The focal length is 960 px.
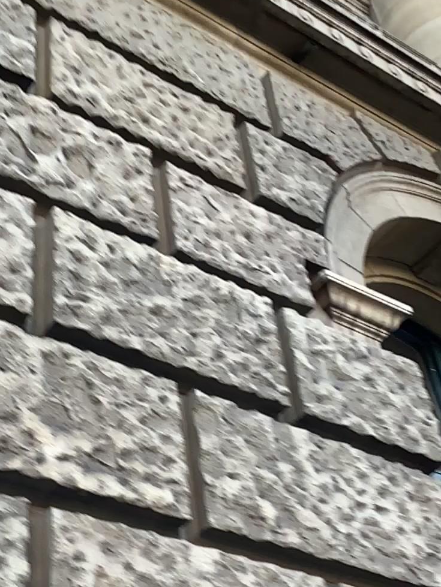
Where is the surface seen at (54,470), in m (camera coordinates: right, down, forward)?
(-0.39, 0.42, 2.21)

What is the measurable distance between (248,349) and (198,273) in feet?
1.00

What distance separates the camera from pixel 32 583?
1995 millimetres

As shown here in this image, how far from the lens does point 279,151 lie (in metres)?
3.98

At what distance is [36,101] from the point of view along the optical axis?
3147 mm

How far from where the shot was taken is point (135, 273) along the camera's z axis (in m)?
2.89

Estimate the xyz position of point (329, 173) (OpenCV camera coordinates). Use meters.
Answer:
(0.46, -0.51, 4.20)

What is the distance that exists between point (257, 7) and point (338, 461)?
2.59 meters

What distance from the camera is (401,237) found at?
4.79m

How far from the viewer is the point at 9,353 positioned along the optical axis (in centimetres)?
235

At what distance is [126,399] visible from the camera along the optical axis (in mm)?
2509

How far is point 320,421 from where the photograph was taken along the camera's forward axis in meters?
2.98

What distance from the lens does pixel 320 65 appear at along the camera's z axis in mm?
4892

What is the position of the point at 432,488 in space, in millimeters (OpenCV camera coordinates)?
(704, 648, 3183)
